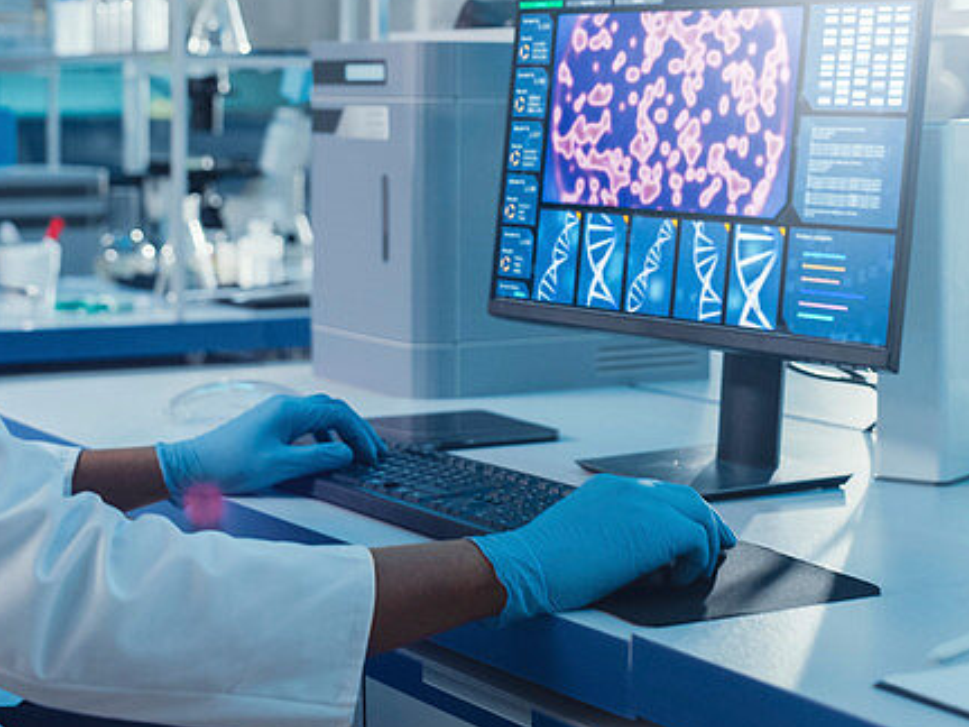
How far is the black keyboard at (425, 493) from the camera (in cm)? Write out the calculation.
Edges: (306, 492), (575, 487)
Actual size: about 21.7 cm
Size in the image = sqrt((575 - 306)^2 + (492 - 487)^2) = 269 px
Focal length: about 1920 px
Distance = focal length * actual size / size in the image = 1920 * 21.7 / 269 = 154.9 cm
